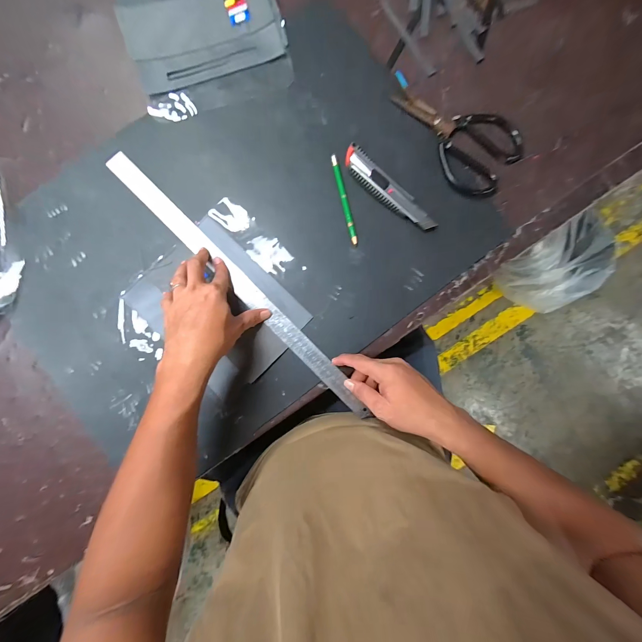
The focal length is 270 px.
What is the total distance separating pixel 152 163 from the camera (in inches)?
15.88

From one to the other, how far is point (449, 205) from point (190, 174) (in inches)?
15.23

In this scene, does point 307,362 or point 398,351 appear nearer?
point 307,362

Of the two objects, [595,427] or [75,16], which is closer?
[75,16]

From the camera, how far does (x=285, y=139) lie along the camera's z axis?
0.416m

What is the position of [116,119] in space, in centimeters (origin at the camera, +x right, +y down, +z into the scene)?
(-30.2, -29.7, 40.4)

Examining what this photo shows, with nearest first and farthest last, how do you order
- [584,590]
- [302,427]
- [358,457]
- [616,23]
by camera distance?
[584,590], [358,457], [302,427], [616,23]

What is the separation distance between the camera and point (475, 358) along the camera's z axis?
1.198 meters

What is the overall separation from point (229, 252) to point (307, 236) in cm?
11.9

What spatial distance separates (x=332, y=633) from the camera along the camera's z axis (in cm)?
18.1

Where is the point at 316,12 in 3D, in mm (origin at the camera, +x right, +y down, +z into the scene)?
(-8, -477, 423)

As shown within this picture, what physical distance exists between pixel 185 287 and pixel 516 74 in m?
0.590

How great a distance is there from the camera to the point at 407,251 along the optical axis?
407 millimetres

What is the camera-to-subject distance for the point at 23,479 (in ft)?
1.272

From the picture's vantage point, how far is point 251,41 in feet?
1.383

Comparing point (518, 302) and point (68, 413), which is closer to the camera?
point (68, 413)

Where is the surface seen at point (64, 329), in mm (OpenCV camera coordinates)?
(-370, 13, 396)

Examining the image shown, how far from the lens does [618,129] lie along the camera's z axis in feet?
1.421

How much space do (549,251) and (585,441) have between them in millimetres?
855

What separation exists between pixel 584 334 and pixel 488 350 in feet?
1.410

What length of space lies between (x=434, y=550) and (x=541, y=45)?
697mm

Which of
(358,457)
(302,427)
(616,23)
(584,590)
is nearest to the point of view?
(584,590)

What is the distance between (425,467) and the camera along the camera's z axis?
321mm
